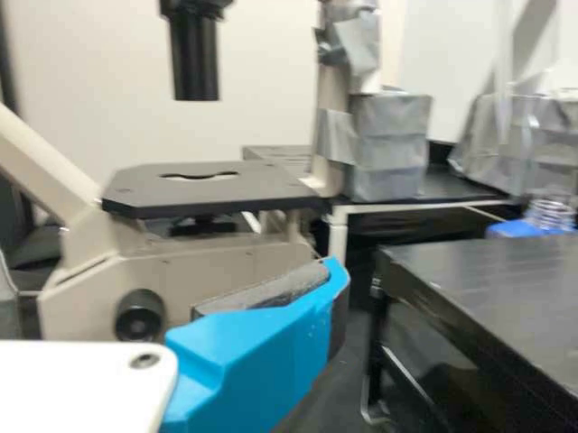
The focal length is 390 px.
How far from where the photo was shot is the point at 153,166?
46.1 cm

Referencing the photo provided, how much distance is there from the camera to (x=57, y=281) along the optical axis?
36.2 cm

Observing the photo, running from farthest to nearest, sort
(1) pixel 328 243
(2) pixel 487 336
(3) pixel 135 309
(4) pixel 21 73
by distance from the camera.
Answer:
(4) pixel 21 73, (1) pixel 328 243, (3) pixel 135 309, (2) pixel 487 336

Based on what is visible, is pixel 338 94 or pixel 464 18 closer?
pixel 338 94

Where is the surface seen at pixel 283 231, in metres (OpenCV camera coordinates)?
(-0.006, 0.015, 0.411)

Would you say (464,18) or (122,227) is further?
(464,18)

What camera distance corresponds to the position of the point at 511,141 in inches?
17.92

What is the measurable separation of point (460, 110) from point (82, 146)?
2.855ft

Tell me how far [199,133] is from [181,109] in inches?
2.78

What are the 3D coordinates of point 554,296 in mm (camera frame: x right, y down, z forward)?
(157, 47, 236)

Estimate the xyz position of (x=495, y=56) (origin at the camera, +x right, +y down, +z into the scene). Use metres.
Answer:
(0.284, -0.222, 0.549)

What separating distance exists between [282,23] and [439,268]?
0.87 metres

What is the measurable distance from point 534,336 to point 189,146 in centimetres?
93.2

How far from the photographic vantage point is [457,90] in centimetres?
61.8

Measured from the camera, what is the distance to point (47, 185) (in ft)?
1.17

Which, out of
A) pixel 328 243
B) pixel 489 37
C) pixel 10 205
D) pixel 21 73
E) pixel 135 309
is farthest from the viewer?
pixel 21 73

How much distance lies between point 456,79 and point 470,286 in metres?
0.47

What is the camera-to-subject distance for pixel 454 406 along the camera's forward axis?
33.1 centimetres

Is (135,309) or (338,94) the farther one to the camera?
(338,94)

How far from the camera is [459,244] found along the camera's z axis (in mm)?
312

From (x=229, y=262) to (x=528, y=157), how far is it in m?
0.35

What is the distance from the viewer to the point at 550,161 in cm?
44.8

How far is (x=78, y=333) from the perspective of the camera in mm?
365
